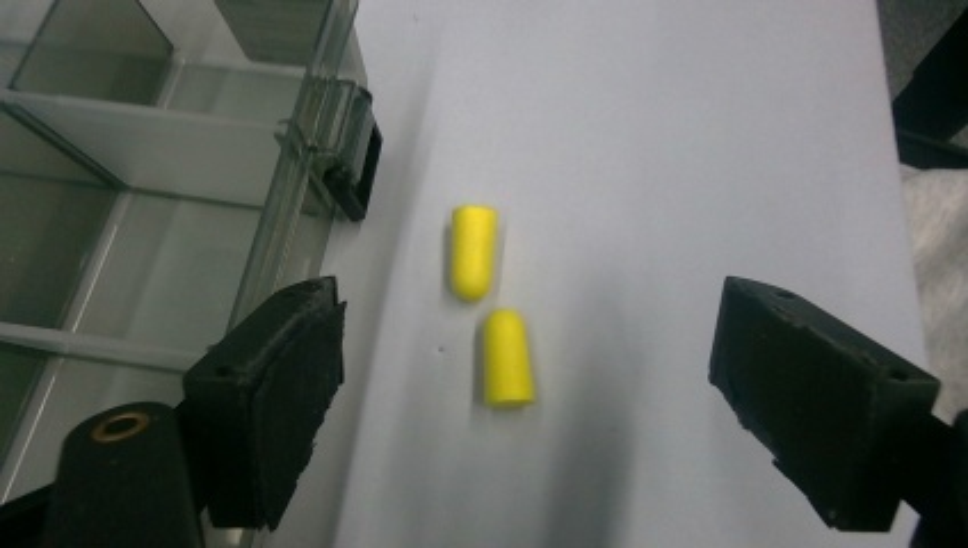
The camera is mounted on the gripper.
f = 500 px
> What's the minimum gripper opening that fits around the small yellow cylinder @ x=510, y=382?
11 mm.
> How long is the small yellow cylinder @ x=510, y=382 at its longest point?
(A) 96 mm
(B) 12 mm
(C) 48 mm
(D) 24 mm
D
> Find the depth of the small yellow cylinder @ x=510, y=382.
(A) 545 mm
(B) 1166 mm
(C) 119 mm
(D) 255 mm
C
